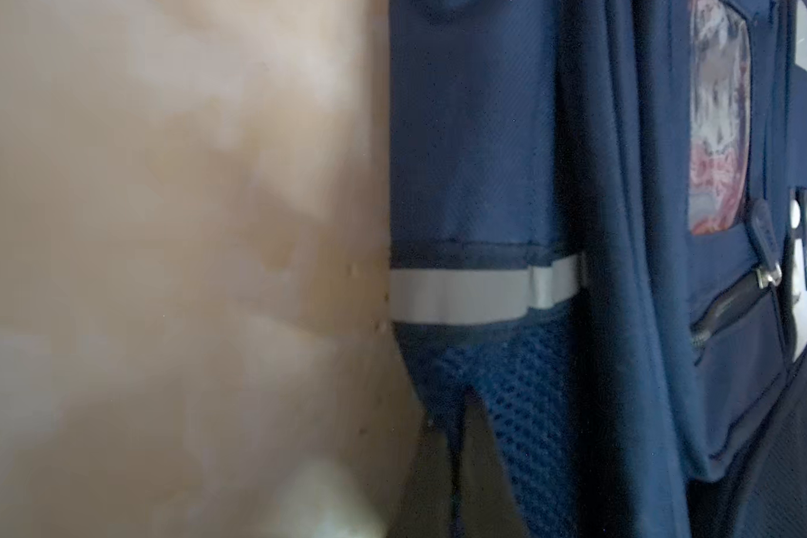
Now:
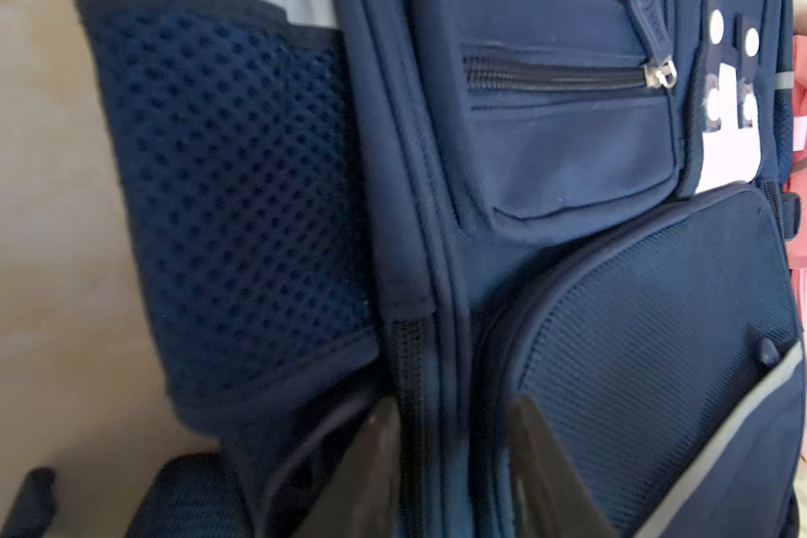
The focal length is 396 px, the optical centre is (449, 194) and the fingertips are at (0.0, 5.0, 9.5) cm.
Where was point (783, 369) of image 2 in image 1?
out of view
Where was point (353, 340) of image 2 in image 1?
out of view
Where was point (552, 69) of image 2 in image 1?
[715, 302]
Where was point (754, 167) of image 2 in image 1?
out of view
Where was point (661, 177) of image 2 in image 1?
[776, 369]
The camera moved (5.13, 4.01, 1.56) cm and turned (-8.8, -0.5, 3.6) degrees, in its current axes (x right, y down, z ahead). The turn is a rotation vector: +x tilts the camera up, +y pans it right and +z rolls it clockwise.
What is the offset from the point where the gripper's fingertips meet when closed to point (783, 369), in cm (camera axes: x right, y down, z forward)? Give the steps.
In image 1: out of view, so can't triangulate
Depth by eye ≈ 20.7 cm
Right of the camera ≈ 17.5 cm
Down from the camera ≈ 8.6 cm
From the fingertips = (right, down, depth) - fingertips = (17.5, 8.6, 20.7) - (0.0, 5.0, 9.5) = (17.5, 3.6, 11.2) cm
If I closed now, would that point be between the fingertips? no
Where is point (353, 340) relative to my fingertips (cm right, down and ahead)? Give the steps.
In image 1: out of view, so can't triangulate
Depth by eye ≈ 8.0 cm
Right of the camera ≈ -1.9 cm
Down from the camera ≈ 2.8 cm
From the fingertips = (right, down, depth) - fingertips = (-1.9, 2.8, 8.0) - (0.0, 5.0, 9.5) = (-1.9, -2.2, -1.5) cm
If I closed now, would that point be between the fingertips? no
